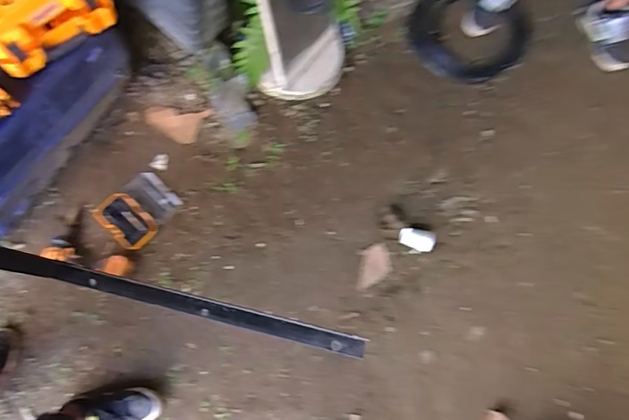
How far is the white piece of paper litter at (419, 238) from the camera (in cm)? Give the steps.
Edges: (398, 237), (435, 244)
Real size ≈ 12.4 cm
Size in pixels = sqrt((435 - 398)^2 + (244 - 237)^2) = 38 px
Focal length ≈ 440 px
Depth = focal length * real size / size in pixels = 440 * 12.4 / 38 = 143.6 cm
